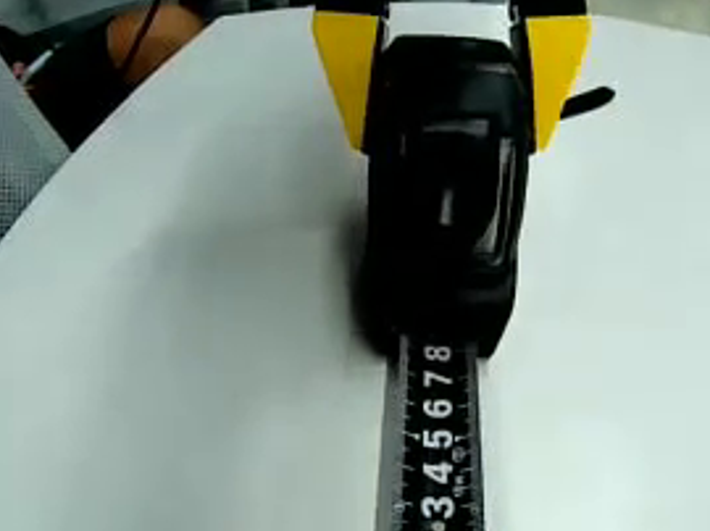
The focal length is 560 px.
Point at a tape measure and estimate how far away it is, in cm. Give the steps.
Location: (437, 519)
Edge pixels: (390, 489), (480, 487)
Size in the image = sqrt((480 - 390)**2 + (489 - 487)**2) = 90 px
Physical size ~ 2.3 cm
Distance = focal length * physical size / size in the image = 560 * 2.3 / 90 = 14.3 cm
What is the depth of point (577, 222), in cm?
23.4
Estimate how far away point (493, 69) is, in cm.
13.6
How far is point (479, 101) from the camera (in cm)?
13.4
